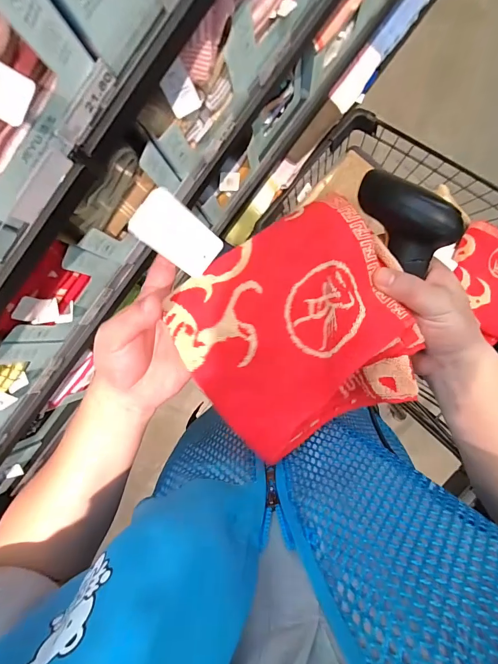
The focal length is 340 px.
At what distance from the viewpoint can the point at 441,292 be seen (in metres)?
0.268

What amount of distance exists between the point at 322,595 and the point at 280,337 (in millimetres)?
180

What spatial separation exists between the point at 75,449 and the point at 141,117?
0.454 meters

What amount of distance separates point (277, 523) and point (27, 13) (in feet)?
1.512

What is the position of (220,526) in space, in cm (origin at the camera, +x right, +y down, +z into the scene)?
(-1.9, 13.4, 22.2)

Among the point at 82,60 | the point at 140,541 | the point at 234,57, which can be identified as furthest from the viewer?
the point at 234,57

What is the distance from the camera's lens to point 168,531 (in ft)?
0.714

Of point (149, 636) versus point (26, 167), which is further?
point (26, 167)

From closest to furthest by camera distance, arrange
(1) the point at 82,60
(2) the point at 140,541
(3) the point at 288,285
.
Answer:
(2) the point at 140,541
(3) the point at 288,285
(1) the point at 82,60

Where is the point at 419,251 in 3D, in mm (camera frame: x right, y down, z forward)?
(149, -68, 294)

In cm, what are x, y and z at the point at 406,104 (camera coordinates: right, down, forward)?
(57.9, -81.9, 127.7)

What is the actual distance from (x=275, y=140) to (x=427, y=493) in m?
0.895

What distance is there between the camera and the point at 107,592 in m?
0.190

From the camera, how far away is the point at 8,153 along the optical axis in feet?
1.262

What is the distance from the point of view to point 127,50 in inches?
16.05

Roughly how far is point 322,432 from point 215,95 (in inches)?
22.35

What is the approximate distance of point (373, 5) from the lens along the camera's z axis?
83.3 centimetres

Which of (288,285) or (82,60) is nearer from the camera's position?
(288,285)

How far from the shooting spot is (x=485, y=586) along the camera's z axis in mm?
173

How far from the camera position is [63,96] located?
380 mm

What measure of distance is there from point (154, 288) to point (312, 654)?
0.285m

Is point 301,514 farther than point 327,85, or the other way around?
point 327,85

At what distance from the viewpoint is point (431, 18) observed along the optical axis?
49.84 inches
